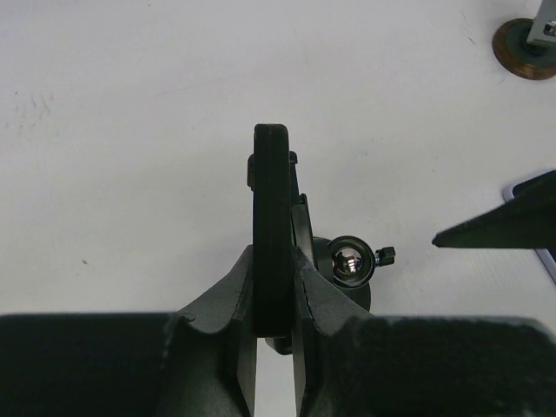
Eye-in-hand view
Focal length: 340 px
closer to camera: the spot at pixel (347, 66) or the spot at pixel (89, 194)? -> the spot at pixel (89, 194)
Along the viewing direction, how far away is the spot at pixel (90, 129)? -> 0.384 meters
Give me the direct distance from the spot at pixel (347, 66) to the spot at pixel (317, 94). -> 0.057 meters
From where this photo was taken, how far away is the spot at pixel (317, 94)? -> 0.407 meters
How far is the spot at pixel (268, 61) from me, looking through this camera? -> 0.419 meters
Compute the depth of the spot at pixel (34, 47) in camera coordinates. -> 0.416 meters
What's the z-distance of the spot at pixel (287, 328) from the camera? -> 0.104 meters
